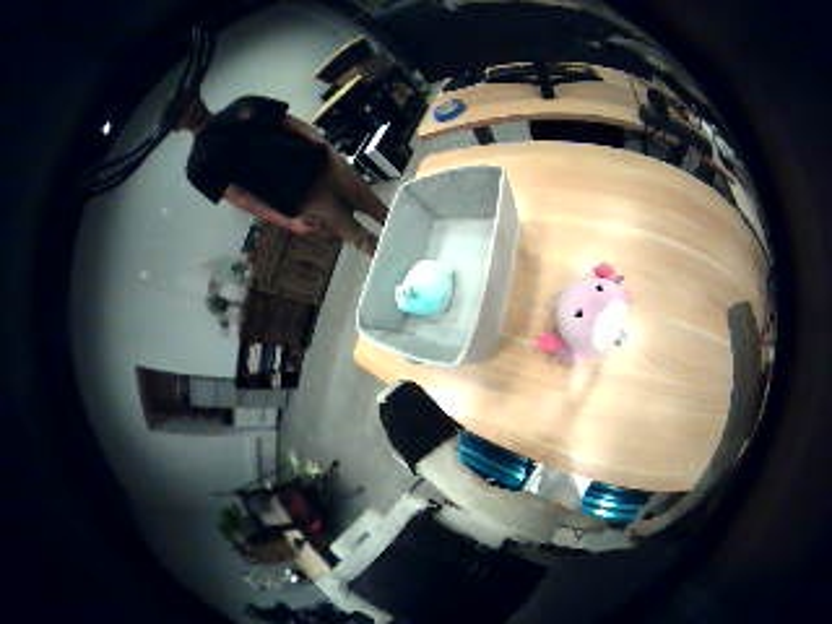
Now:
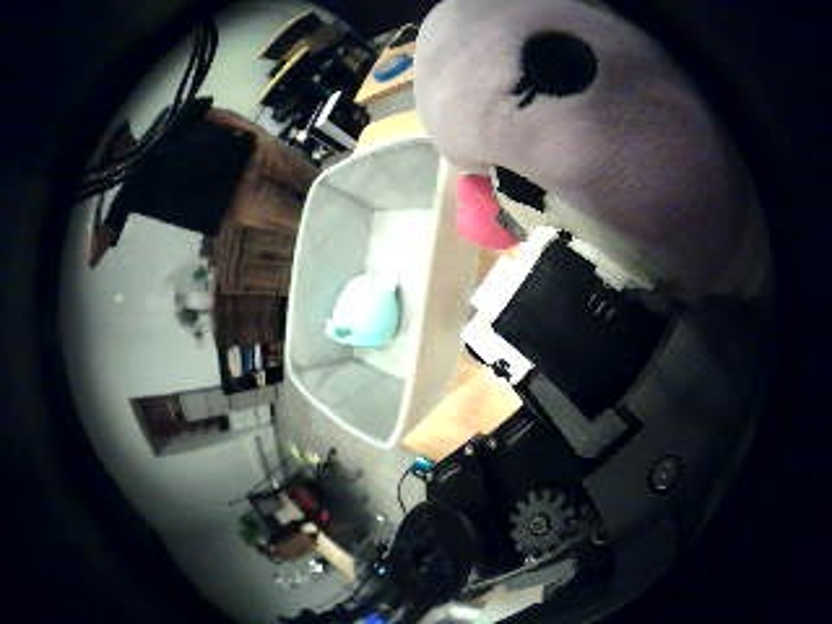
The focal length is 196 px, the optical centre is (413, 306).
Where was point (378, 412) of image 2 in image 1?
[437, 355]
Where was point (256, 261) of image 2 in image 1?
[294, 267]
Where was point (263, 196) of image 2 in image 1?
[325, 203]
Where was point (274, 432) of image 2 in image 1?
[276, 438]
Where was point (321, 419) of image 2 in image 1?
[330, 429]
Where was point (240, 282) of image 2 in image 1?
[276, 283]
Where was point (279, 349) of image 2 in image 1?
[299, 355]
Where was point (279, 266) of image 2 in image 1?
[315, 276]
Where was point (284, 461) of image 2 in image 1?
[281, 467]
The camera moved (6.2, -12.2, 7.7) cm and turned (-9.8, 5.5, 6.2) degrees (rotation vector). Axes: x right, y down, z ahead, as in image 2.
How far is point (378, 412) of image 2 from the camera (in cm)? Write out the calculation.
Match in image 1: (437, 355)
Lens distortion: too large to triangulate
Depth ≈ 24.5 cm
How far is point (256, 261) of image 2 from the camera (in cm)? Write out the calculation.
Match in image 1: (294, 267)
Lens distortion: too large to triangulate
Depth ≈ 155.7 cm
